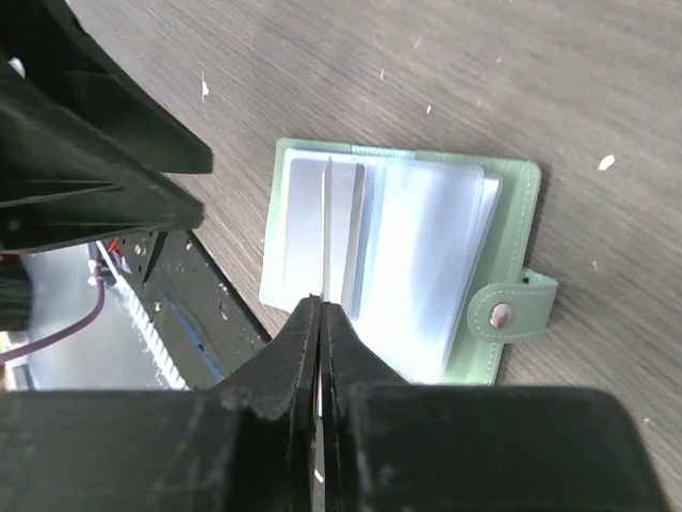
I'd like the distance from the camera to the spot at pixel (268, 131).
Options: 29.4 centimetres | 7.4 centimetres | 14.8 centimetres
Answer:
29.4 centimetres
Tell me which of the spot at pixel (602, 486) and the spot at pixel (428, 136) is more distant from the lens.
Options: the spot at pixel (428, 136) | the spot at pixel (602, 486)
Answer:
the spot at pixel (428, 136)
How far do you reckon the spot at pixel (245, 113) is from the spot at pixel (428, 136)?
Options: 27.5 centimetres | 7.7 centimetres | 14.5 centimetres | 4.1 centimetres
Answer:
14.5 centimetres
From the camera, how far is the spot at pixel (245, 113)?
Options: 30.9 centimetres | 59.5 centimetres
Answer:
30.9 centimetres
How far is the spot at pixel (598, 194) from where the picture was taken?
Options: 10.3 centimetres | 17.1 centimetres
Answer:
17.1 centimetres
What's the z-distance of the spot at pixel (668, 172) from the camera?
Options: 15.6 centimetres | 7.7 centimetres
Answer:
15.6 centimetres
